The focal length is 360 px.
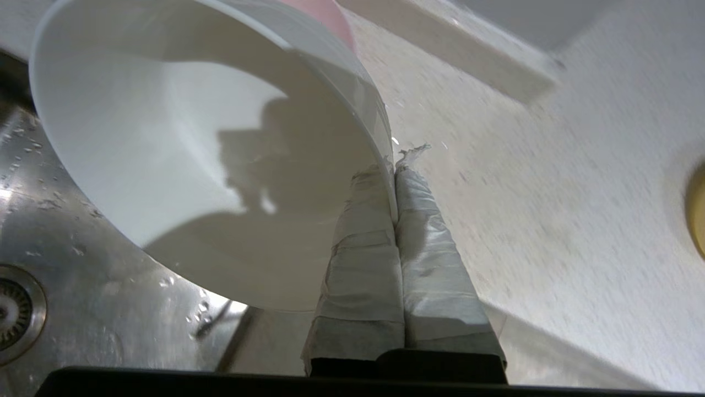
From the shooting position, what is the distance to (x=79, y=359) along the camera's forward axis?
44.6 cm

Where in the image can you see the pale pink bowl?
[327,15]

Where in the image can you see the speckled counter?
(550, 193)

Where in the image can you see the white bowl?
(164, 138)

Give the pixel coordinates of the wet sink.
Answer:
(82, 286)
